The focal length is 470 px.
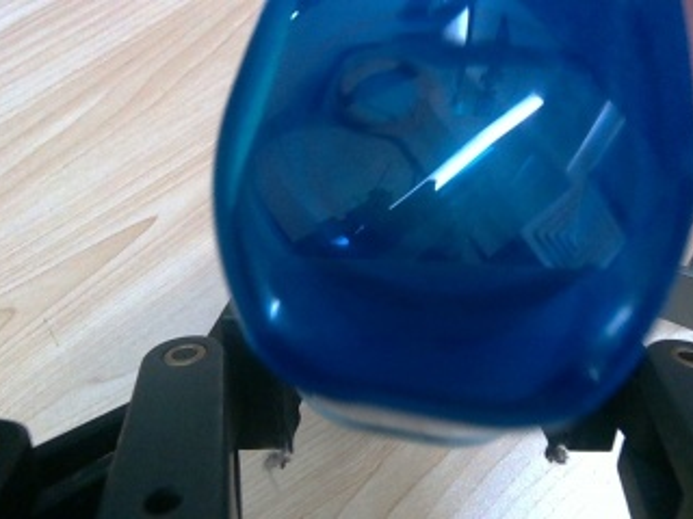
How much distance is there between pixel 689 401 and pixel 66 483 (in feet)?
0.268

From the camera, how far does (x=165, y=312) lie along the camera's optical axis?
20.5 centimetres

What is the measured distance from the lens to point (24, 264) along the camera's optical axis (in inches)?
8.64

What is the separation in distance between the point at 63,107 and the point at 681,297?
29.7 cm

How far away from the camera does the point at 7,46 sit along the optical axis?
0.270 m

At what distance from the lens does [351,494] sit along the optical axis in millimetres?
173

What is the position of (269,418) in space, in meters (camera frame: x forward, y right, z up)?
(0.079, -0.013, -0.027)

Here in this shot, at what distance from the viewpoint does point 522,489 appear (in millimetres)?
167

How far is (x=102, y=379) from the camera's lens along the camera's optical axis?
0.646 ft

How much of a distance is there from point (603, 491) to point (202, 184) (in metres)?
0.209

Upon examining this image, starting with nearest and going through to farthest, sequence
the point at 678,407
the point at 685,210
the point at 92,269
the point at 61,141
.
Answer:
the point at 678,407 < the point at 685,210 < the point at 92,269 < the point at 61,141

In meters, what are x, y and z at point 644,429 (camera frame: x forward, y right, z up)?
(0.066, 0.043, -0.025)

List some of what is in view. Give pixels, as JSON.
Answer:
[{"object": "blue bottle", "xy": [453, 204]}]

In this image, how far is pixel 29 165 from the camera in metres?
0.239

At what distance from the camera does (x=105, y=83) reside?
25.3 cm

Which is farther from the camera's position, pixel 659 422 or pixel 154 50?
pixel 154 50

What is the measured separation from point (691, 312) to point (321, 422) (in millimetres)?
147

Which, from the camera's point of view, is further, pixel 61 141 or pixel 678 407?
pixel 61 141
